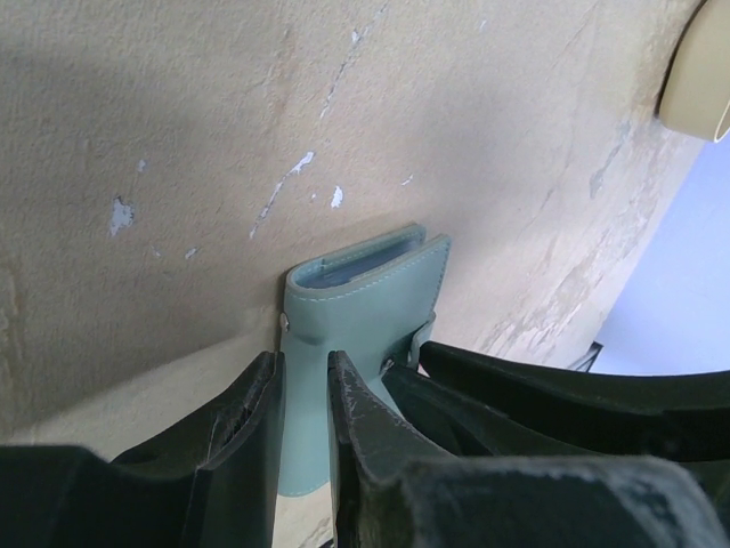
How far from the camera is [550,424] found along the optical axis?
0.543 feet

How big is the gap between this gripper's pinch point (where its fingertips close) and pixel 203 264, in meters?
0.042

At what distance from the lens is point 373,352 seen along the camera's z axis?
185 millimetres

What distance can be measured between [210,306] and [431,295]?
94 millimetres

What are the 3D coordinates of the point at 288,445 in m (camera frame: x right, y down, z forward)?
(-0.029, 0.065, 0.183)

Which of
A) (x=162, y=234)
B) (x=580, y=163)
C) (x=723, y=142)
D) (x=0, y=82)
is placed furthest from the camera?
(x=723, y=142)

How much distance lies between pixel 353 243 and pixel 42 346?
103 mm

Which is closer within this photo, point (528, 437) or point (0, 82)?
point (0, 82)

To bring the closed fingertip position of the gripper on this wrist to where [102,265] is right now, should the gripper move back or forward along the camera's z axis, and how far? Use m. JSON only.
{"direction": "back", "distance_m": 0.038}

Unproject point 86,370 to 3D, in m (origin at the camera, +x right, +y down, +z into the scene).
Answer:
(-0.070, 0.024, 0.118)

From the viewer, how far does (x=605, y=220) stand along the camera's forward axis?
1.425ft

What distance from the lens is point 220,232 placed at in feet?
0.427

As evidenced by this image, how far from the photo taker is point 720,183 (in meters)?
0.627

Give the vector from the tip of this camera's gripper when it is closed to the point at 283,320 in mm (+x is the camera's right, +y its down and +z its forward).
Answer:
(-9, -11, 15)

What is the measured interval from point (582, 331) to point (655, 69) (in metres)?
0.349

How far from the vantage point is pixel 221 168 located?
0.121 m

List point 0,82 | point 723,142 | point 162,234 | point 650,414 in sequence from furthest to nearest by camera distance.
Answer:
point 723,142 → point 650,414 → point 162,234 → point 0,82

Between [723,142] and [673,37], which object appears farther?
[723,142]

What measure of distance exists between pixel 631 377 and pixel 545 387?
25 mm

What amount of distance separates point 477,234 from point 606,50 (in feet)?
0.393

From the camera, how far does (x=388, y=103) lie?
0.514ft

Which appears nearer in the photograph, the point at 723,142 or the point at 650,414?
the point at 650,414

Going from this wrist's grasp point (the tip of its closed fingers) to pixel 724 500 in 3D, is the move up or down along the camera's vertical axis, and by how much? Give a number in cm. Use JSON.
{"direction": "down", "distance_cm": 1.7}

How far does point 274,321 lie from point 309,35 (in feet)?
0.289

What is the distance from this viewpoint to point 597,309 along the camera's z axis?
616 mm

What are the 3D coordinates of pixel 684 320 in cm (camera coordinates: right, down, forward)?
(41.6, 6.0, 66.4)

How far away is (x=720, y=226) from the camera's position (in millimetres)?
631
